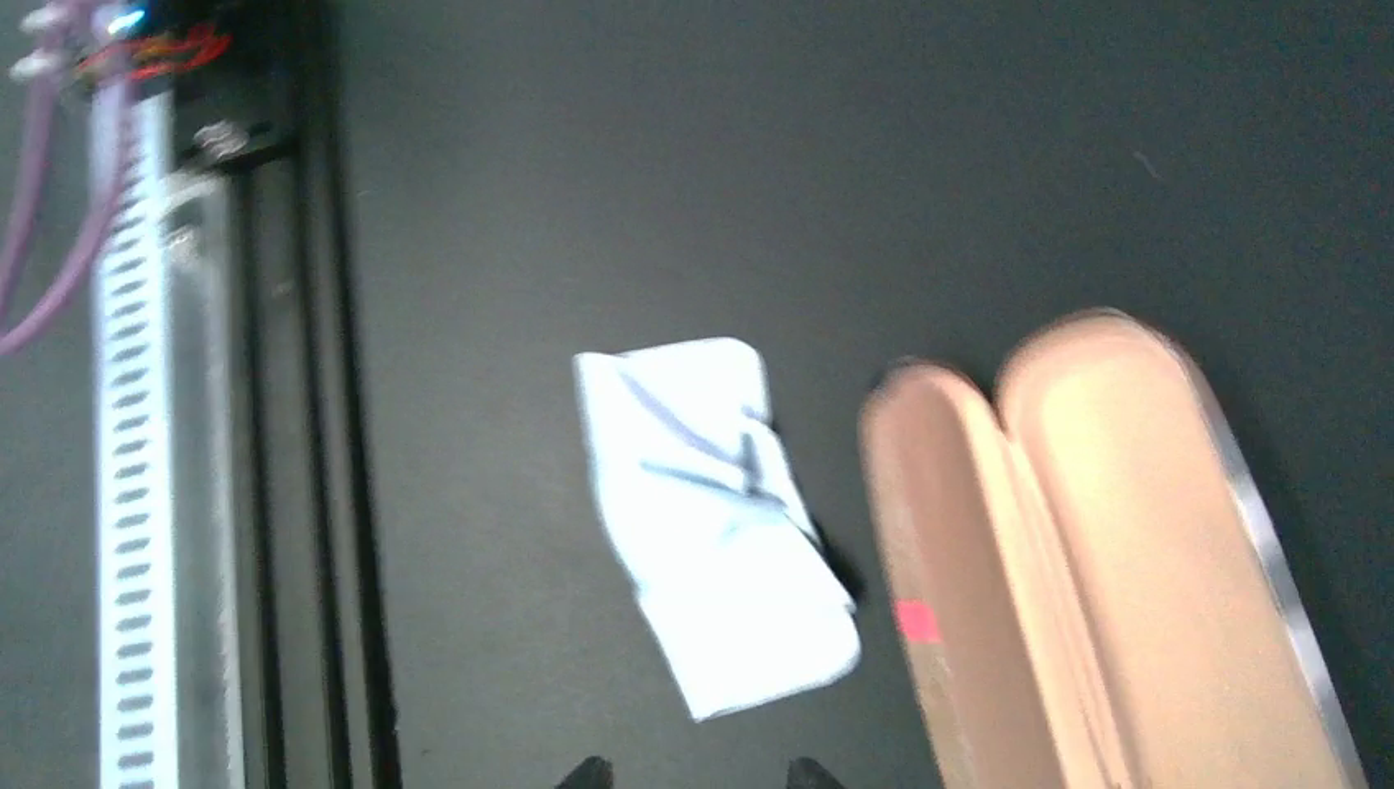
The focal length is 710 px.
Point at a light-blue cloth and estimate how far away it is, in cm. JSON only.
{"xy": [747, 607], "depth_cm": 24.3}
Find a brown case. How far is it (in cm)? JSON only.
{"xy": [1120, 669], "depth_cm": 20.4}
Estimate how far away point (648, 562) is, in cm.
24.3
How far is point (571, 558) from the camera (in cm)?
26.4
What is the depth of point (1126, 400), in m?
0.20
